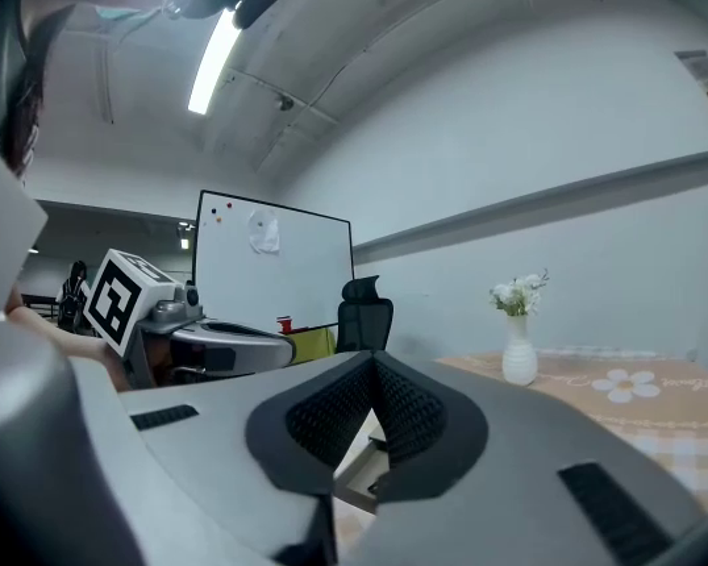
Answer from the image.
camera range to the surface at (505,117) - 0.74m.
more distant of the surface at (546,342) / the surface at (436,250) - The surface at (436,250).
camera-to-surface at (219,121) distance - 1.88m.
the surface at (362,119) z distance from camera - 1.63m.
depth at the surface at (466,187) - 1.00m.
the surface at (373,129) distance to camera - 1.53m.
